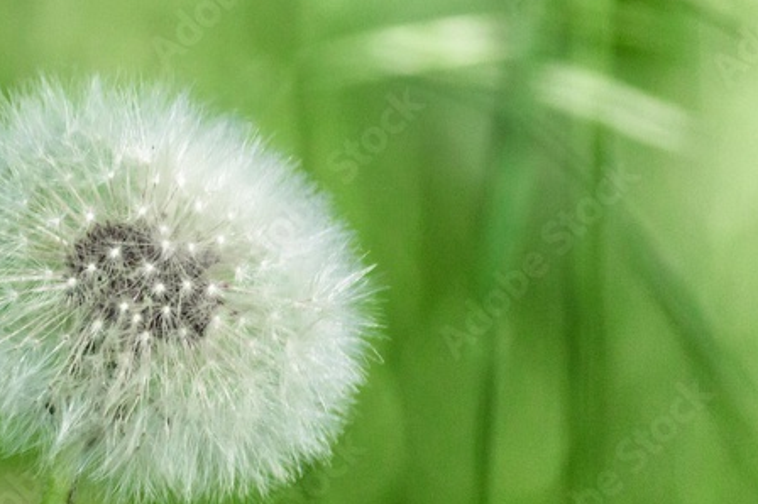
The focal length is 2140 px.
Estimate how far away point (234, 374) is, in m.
0.203
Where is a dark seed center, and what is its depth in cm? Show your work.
Location: (142, 281)
Endpoints: (70, 252), (215, 310)
Span in pixels = sqrt((215 - 70)^2 + (310 - 252)^2) = 156 px
Actual span: about 1.5 cm
Depth = focal length * actual span / span in pixels = 2140 * 1.5 / 156 = 20.6 cm
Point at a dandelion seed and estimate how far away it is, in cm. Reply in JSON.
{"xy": [136, 295], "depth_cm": 20.0}
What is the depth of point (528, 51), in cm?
26.8
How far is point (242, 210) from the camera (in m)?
0.204
